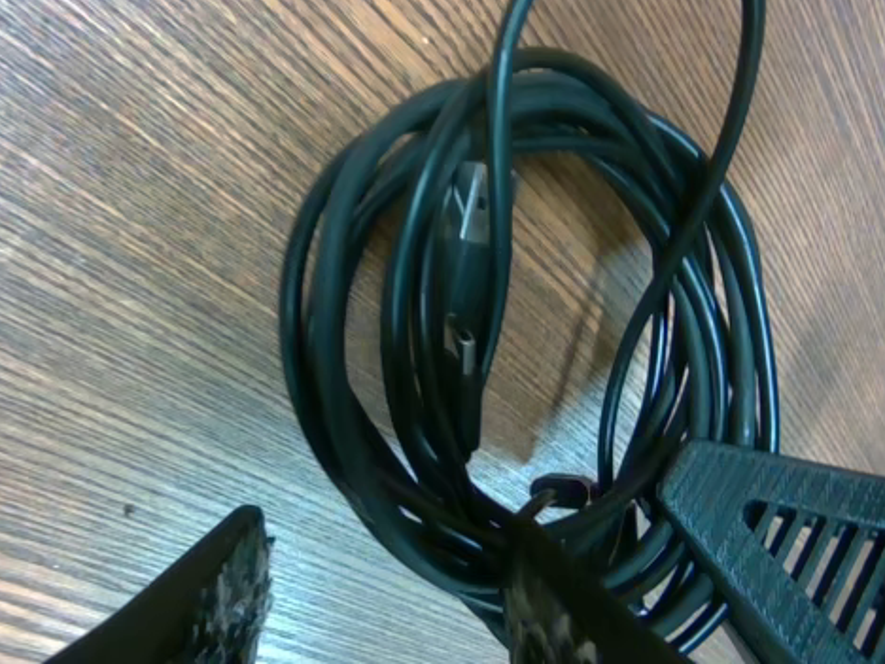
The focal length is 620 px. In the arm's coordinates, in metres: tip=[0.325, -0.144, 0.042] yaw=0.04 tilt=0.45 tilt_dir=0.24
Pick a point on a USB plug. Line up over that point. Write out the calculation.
USB plug: at (469, 214)
Where the gripper would land: (285, 388)
Error right in the image ≈ 0.032 m
Error up in the image ≈ 0.044 m
Image right, in the arm's axes = (cos(yaw), sin(yaw)) = (cos(0.04), sin(0.04)) = (0.999, 0.040)
Image up, in the arm's axes = (-sin(yaw), cos(yaw)) = (-0.040, 0.999)
Move = error right × image right + error up × image up = 0.032 × (0.999, 0.040) + 0.044 × (-0.040, 0.999) = (0.030, 0.045) m
Goal = tip + move = (0.325, -0.144) + (0.030, 0.045) = (0.355, -0.099) m
Length of the move = √(0.030² + 0.045²) = 0.054 m
Already lined up (within 0.02 m)? 0.054 ≥ 0.02, so no
